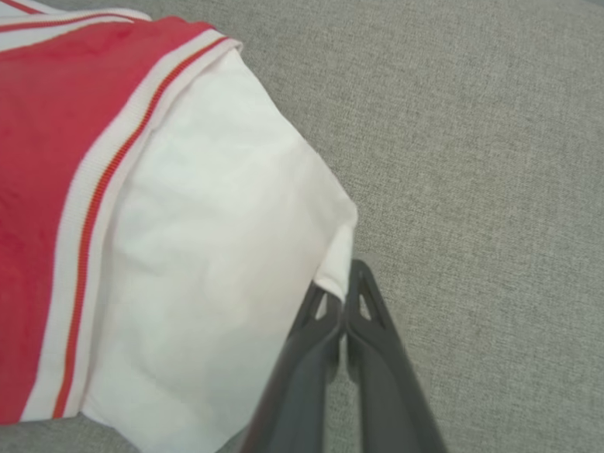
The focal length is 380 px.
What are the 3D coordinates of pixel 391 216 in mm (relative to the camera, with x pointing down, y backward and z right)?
(-4, -172, 41)

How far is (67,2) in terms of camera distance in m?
0.200

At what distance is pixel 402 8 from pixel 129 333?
0.707 ft

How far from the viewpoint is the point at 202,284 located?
0.472 feet

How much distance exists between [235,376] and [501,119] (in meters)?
0.176

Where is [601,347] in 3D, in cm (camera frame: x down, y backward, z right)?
(5.5, -16.0, 13.6)

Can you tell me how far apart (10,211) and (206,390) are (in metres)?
0.102

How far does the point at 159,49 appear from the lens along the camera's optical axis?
0.542ft

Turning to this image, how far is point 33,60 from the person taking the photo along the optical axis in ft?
0.558

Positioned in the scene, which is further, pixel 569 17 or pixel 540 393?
pixel 569 17

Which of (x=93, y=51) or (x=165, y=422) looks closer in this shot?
(x=165, y=422)

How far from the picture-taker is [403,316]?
0.159 metres

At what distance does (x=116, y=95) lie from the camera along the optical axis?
15.7cm

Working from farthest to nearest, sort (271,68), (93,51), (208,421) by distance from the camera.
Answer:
(271,68)
(93,51)
(208,421)

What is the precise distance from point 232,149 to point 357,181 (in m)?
0.059

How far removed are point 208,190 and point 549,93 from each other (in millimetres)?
187

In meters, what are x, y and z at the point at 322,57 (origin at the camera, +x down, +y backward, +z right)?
(-0.087, -0.197, 0.011)

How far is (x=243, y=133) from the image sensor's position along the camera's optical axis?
0.502 ft

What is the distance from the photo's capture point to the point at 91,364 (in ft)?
0.492

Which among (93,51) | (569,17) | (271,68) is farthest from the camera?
(569,17)

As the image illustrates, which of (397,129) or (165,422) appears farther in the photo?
(397,129)

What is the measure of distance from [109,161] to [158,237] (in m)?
0.035

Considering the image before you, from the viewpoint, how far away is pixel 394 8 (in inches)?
8.35
